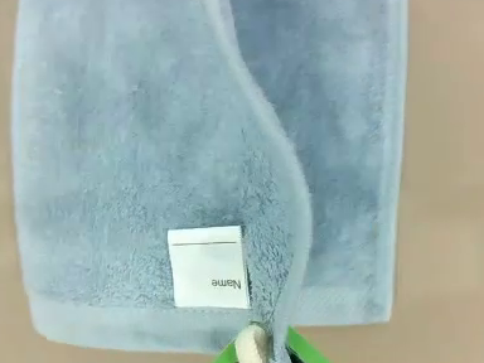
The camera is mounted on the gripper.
Looking at the picture, what's the actual width of the small white label at (x=208, y=265)? (Unit: meters)
0.033 meters.
From where this photo was taken, how far away is the small white label at (x=208, y=265)? (Unit: meters)
0.201 meters.
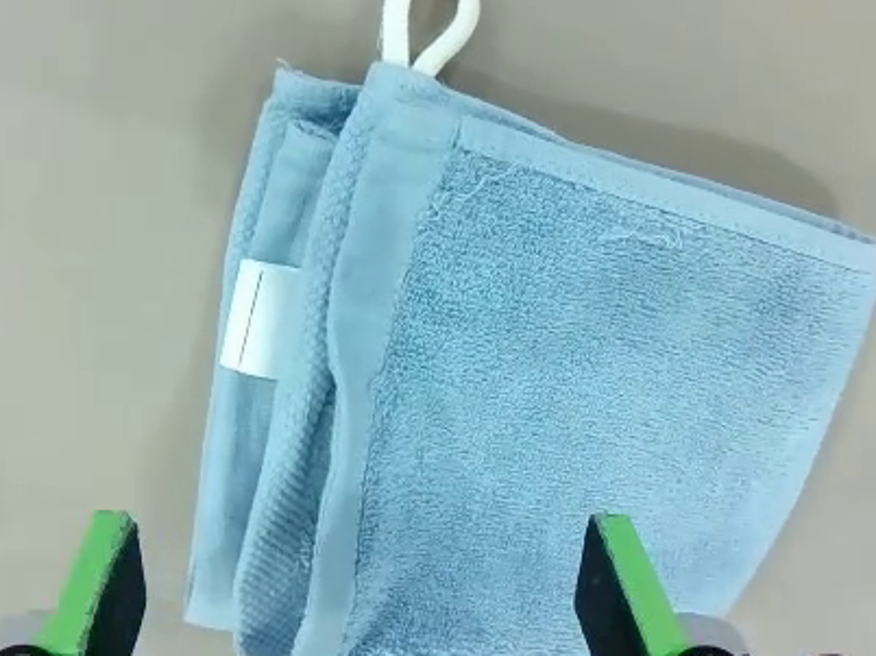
From where this photo was taken, how far away is the towel at (x=550, y=332)? (Unit: meters)
0.204 meters.
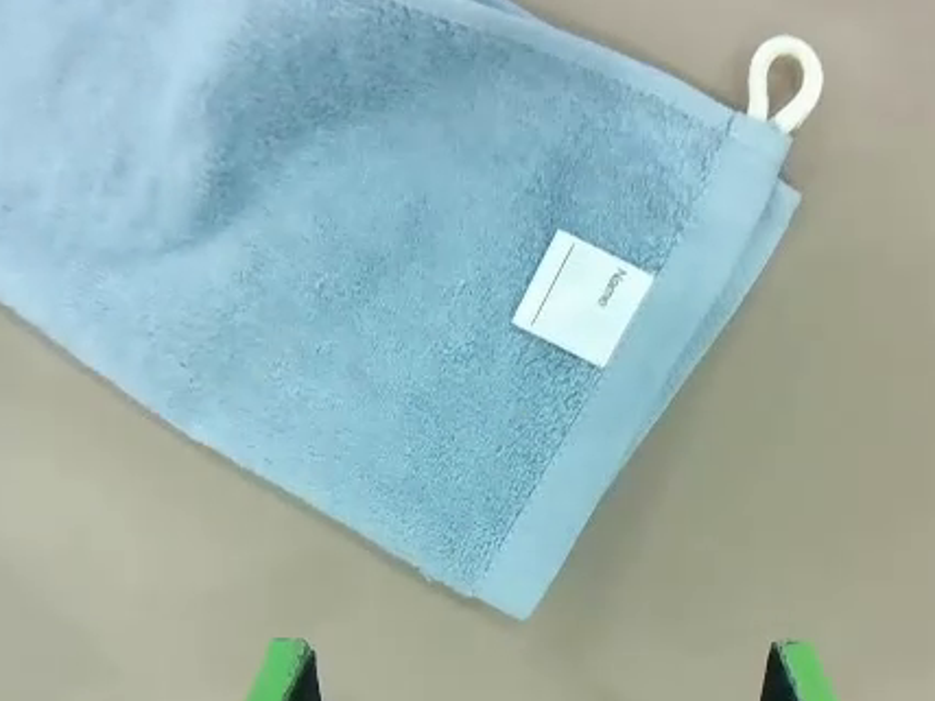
From where this photo was taken, how far away is the small white label at (x=584, y=291)? (Unit: meters)
0.235 meters.
